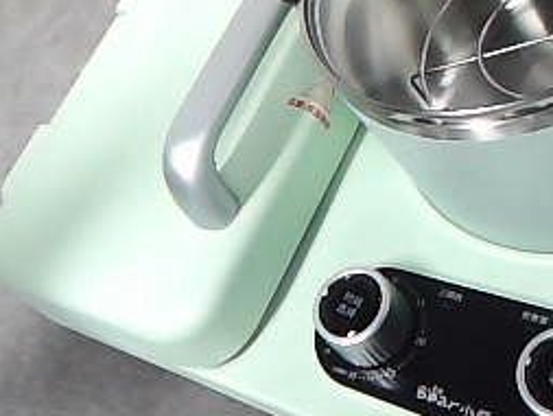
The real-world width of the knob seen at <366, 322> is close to 38 millimetres.
